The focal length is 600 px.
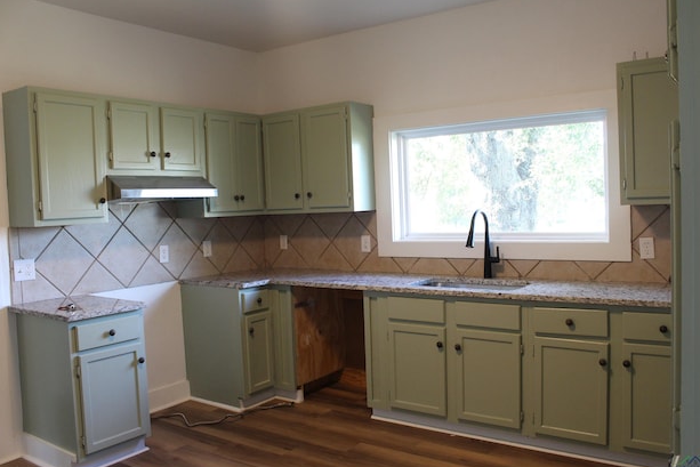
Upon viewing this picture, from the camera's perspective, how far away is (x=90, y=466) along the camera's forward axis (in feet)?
10.2

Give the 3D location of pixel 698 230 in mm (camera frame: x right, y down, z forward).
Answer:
(749, -7, 1281)

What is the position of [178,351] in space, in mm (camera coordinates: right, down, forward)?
(-1176, 807, 4131)

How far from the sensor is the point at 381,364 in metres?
3.56

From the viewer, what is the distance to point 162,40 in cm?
408

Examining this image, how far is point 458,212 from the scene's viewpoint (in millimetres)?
3959

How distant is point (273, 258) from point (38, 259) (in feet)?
5.96

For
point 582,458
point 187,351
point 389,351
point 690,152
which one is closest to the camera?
point 690,152

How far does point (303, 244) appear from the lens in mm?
4610

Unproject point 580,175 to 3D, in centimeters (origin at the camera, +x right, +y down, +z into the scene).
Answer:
(135, -34, 350)

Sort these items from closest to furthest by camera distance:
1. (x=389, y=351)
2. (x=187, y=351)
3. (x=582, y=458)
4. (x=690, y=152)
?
(x=690, y=152) → (x=582, y=458) → (x=389, y=351) → (x=187, y=351)

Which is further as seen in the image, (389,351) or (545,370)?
(389,351)

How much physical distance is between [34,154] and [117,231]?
78 centimetres

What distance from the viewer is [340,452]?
10.4 feet

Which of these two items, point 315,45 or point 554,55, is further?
point 315,45

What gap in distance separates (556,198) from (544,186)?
0.10 m

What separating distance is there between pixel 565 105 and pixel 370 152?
1318 millimetres

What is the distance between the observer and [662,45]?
10.2 feet

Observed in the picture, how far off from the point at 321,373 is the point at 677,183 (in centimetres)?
314

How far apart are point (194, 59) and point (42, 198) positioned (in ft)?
5.42

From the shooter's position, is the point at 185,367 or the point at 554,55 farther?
the point at 185,367

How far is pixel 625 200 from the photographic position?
2974mm

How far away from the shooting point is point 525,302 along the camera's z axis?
3.01 m
